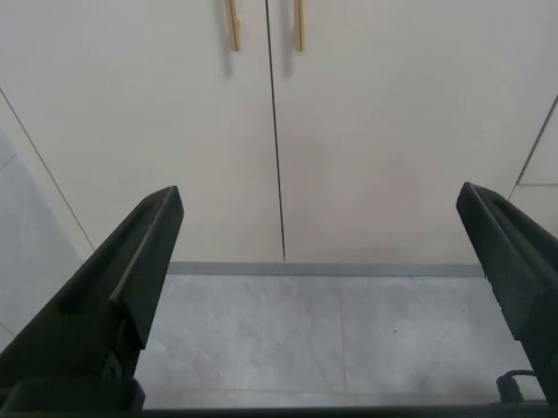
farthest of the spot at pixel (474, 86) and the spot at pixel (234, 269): The spot at pixel (234, 269)
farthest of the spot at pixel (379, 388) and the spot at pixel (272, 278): The spot at pixel (272, 278)
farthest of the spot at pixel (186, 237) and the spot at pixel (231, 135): The spot at pixel (186, 237)
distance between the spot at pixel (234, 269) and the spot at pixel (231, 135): 42.4 centimeters
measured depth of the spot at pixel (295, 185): 67.5 centimeters
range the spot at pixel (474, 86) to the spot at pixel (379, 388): 57.3 centimeters
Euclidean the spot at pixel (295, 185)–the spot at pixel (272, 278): 34.5 centimeters
